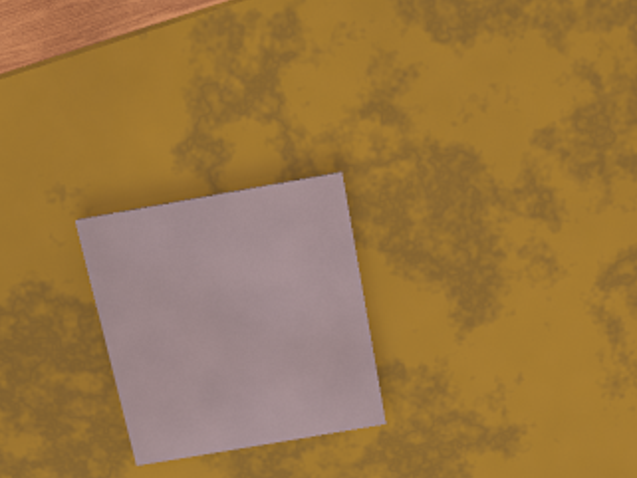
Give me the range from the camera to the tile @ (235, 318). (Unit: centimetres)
25.0 cm
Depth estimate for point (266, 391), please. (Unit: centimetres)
25.5 cm
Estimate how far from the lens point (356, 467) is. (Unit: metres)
0.265 m
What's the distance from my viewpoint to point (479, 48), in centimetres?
23.6 cm
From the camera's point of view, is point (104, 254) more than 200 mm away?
yep
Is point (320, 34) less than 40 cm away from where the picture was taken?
yep
